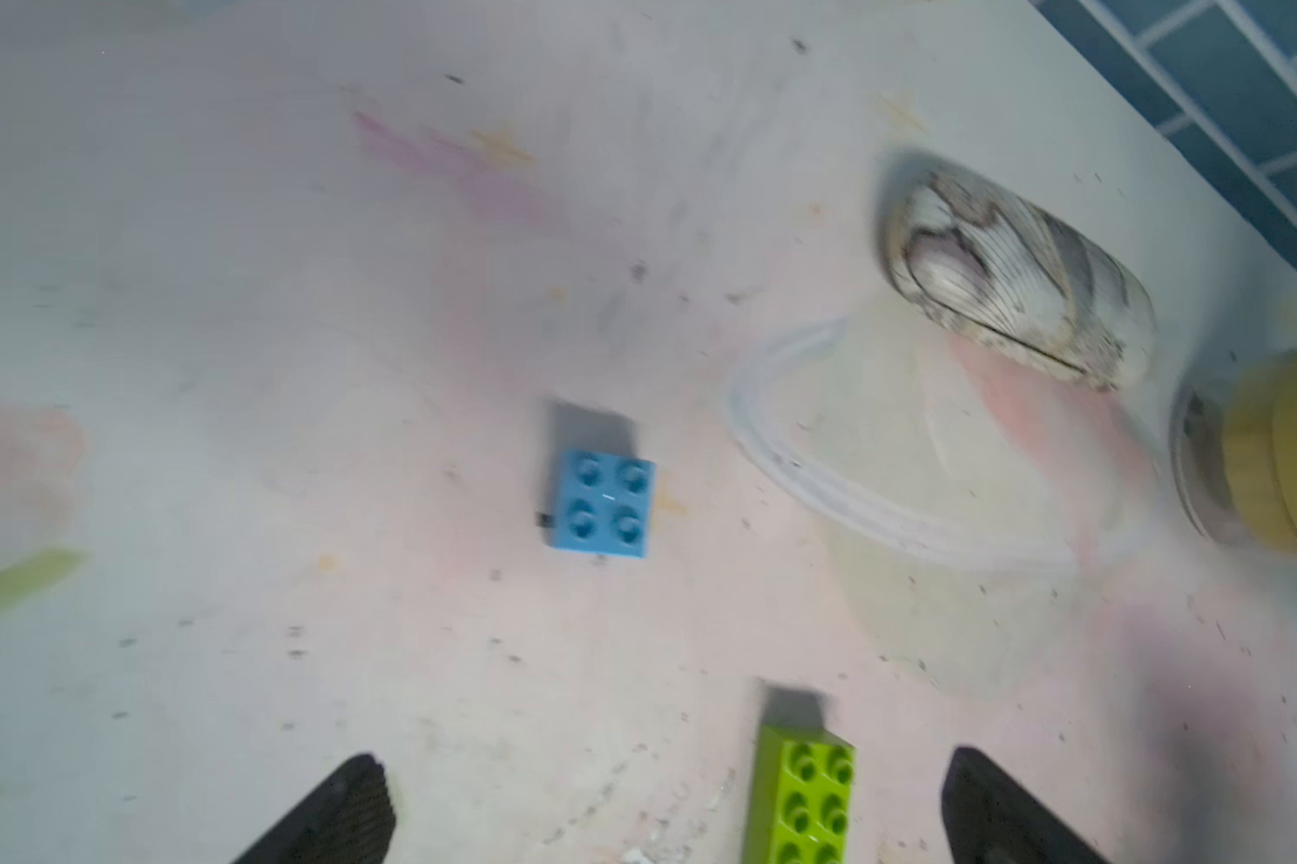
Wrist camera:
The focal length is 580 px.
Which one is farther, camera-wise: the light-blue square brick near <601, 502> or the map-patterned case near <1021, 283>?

The map-patterned case.

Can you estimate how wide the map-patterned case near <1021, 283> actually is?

65 millimeters.

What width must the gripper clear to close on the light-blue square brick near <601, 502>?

34 millimeters.

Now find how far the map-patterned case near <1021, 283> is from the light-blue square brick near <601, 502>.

205 millimeters.

